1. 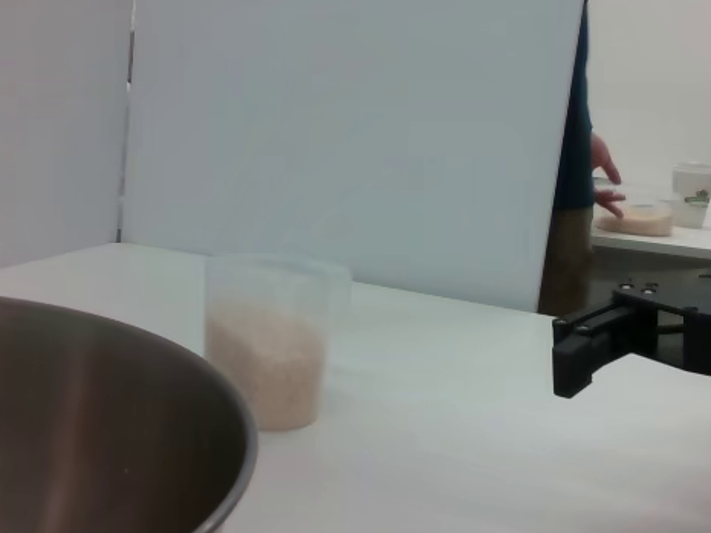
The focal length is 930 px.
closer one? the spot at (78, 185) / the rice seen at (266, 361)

the rice seen at (266, 361)

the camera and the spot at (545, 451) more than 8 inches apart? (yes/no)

yes

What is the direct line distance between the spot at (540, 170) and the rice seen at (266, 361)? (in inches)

15.3 inches

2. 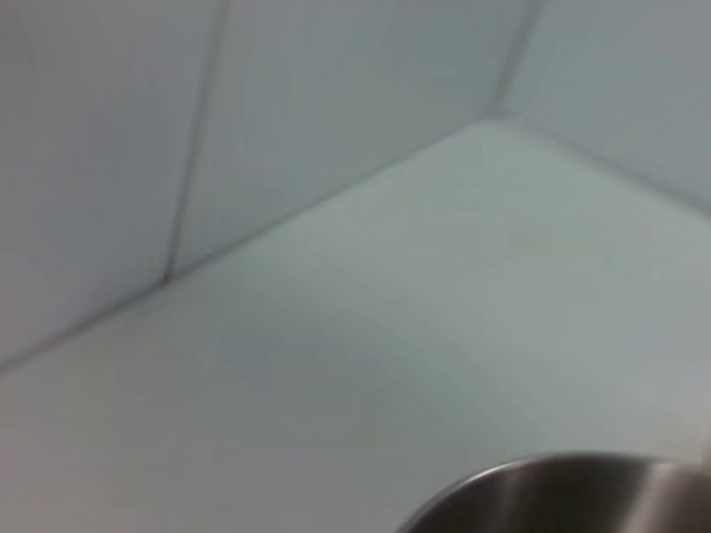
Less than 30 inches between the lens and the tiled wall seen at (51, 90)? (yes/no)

yes

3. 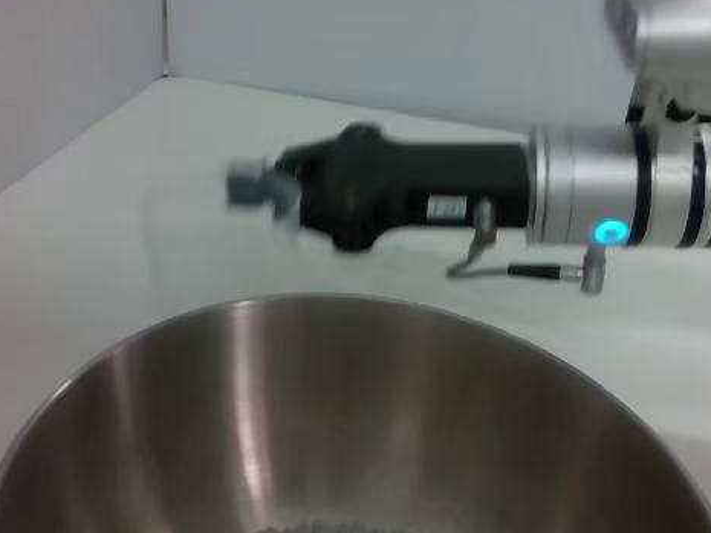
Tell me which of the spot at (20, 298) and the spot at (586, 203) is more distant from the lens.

the spot at (20, 298)

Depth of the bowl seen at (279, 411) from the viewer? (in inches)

14.9 inches

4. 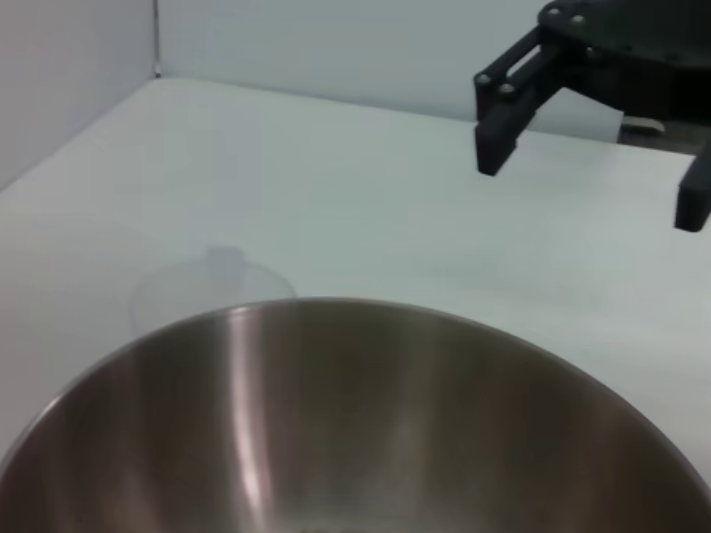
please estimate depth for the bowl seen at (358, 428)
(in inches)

14.8 inches

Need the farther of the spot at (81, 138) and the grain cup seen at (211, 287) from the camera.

the spot at (81, 138)

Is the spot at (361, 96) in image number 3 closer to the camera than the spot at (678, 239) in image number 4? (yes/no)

no

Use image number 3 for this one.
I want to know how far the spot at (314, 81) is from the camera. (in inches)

31.1 inches

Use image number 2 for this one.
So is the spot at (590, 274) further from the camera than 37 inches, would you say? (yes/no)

no

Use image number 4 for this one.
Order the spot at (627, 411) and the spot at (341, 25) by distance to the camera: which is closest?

the spot at (627, 411)

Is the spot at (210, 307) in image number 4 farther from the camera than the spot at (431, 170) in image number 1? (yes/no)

no

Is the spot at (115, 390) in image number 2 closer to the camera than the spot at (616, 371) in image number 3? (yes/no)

yes

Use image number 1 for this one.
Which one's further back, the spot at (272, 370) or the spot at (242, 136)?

the spot at (242, 136)

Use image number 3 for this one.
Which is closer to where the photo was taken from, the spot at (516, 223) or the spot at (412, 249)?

the spot at (516, 223)

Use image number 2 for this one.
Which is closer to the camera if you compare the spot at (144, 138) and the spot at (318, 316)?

the spot at (144, 138)

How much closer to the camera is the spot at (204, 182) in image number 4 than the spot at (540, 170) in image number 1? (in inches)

5.0 inches

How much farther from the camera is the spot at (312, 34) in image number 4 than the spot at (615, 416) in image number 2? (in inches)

10.5 inches

